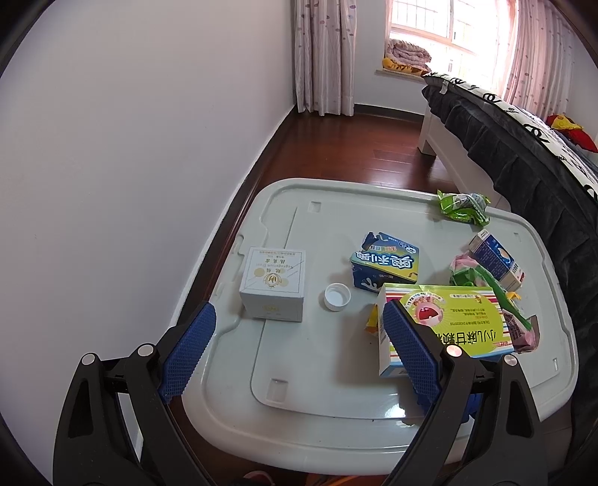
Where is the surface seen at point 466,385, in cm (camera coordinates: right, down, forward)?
(5.3, 4.5, 4.8)

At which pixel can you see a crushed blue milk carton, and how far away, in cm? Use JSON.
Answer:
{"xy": [385, 265], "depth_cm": 25.0}

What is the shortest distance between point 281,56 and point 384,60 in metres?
0.893

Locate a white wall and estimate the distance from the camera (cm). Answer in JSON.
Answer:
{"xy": [131, 150], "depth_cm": 32.5}

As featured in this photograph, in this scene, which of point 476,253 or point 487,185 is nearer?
point 476,253

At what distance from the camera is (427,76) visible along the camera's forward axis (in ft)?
3.055

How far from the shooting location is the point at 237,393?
0.644ft

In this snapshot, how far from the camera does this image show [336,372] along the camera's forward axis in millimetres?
213

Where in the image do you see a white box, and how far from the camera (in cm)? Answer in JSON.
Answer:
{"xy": [273, 284], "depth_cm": 21.7}

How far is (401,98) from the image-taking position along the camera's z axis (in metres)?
1.558

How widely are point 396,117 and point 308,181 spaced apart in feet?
5.955

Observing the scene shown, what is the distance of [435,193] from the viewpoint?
100.3cm

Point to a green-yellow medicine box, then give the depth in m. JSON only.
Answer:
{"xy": [441, 325], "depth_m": 0.162}

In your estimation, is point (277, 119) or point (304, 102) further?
point (304, 102)

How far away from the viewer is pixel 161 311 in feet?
1.543

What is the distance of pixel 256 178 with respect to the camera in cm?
102.2

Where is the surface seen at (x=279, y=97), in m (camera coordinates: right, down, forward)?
(-0.134, -0.903, 1.212)

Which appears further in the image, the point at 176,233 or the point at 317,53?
the point at 317,53

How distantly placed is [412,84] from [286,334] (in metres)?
2.112

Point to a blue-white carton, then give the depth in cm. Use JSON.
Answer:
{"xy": [497, 258], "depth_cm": 26.0}

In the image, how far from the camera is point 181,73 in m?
0.391

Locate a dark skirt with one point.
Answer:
(523, 168)

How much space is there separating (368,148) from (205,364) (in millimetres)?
1401
